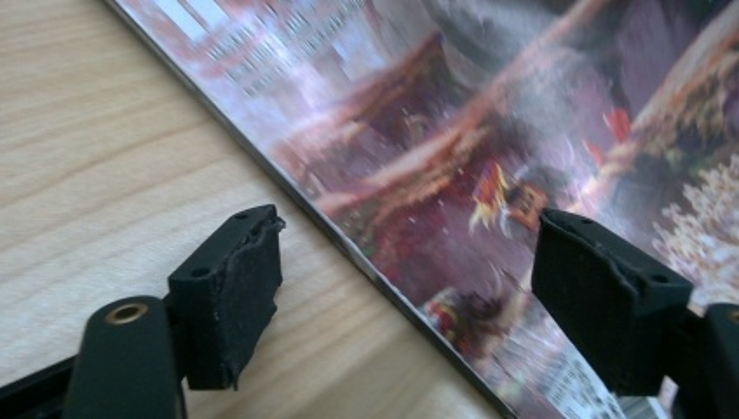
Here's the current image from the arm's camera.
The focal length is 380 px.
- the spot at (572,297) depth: 0.082 meters
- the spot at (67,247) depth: 0.095 meters
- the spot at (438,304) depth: 0.103 meters
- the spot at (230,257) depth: 0.068 meters
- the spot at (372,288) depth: 0.110 meters
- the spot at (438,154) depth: 0.121 meters
